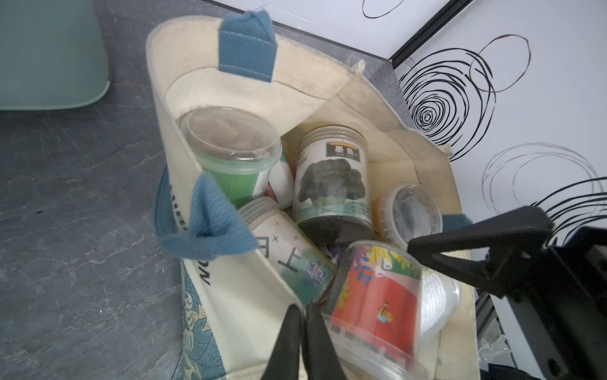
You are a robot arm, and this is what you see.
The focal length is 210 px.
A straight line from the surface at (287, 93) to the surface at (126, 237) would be 22 cm long.
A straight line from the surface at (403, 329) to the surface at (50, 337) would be 29 cm long.
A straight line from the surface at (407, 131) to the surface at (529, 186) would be 55 cm long.
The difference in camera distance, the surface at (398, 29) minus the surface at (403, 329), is 49 cm.
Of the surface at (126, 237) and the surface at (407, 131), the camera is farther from the surface at (126, 237).
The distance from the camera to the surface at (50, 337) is 19 cm.
